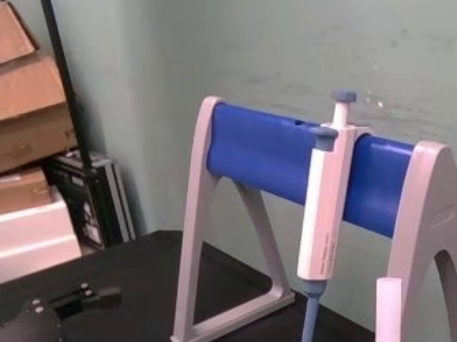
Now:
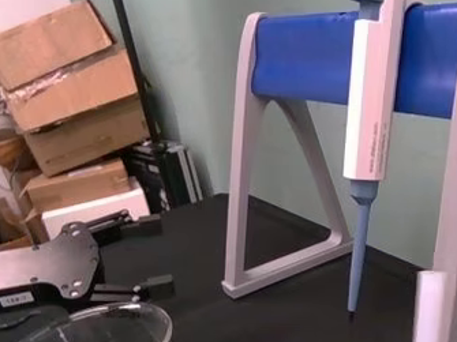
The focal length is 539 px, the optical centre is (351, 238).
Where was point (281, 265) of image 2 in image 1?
[227, 319]
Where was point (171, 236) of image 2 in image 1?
[112, 280]
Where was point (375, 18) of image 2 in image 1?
[330, 149]
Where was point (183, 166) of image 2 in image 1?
[110, 182]
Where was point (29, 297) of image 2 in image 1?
out of view
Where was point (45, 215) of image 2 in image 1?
out of view
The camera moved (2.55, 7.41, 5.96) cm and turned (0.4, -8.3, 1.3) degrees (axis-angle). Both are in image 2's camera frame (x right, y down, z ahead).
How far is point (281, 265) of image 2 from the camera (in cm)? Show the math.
Match in image 1: (227, 319)
Lens distortion: small
Corrected for the turn = (227, 319) rotated by (-0.4, 8.3, -1.3) degrees = (309, 323)
Shift in y = 323 - 265 = 58 px
Pixels from centre = 323 - 238 = 85 px
Depth = (focal length * move down - pixels from centre * move ahead) / shift = (539 * 7.41 - 85 * 5.96) / 58 = (3993.99 - 506.6) / 58 = 3487.39 / 58 = 60.1 cm
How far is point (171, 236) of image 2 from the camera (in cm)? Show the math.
Match in image 1: (112, 280)
Lens distortion: small
Corrected for the turn = (112, 280) rotated by (-0.4, 8.3, -1.3) degrees = (201, 286)
Shift in y = 286 - 236 = 50 px
Pixels from centre = 286 - 238 = 48 px
Depth = (focal length * move down - pixels from centre * move ahead) / shift = (539 * 7.41 - 48 * 5.96) / 50 = (3993.99 - 286.08) / 50 = 3707.91 / 50 = 74.2 cm
